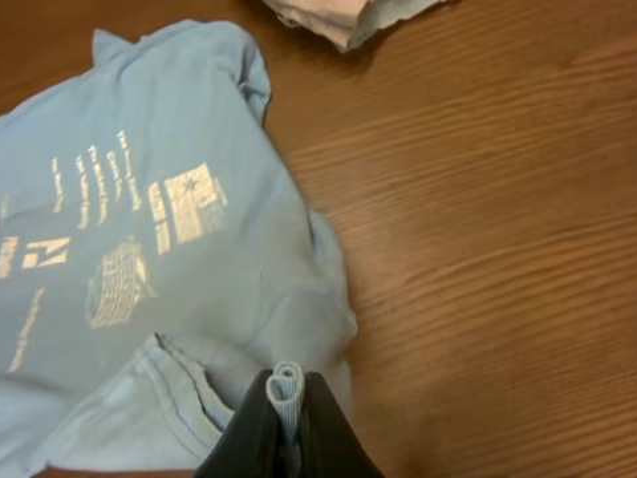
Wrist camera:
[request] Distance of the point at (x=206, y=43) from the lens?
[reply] 0.460 m.
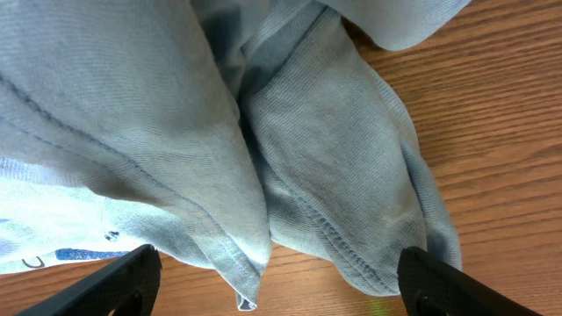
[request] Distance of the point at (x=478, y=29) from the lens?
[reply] 0.106 m.
